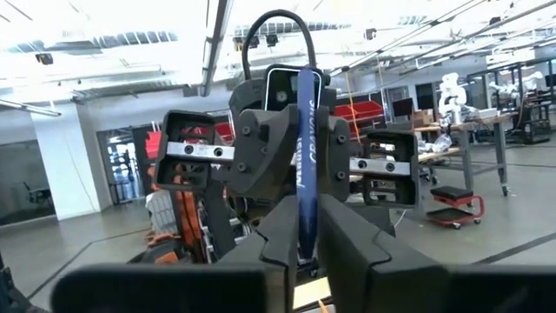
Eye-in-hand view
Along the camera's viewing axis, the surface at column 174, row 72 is 4.7 m out.
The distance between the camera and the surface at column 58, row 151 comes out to 5.0 m.
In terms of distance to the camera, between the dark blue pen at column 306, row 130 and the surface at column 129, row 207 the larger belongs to the surface at column 129, row 207.
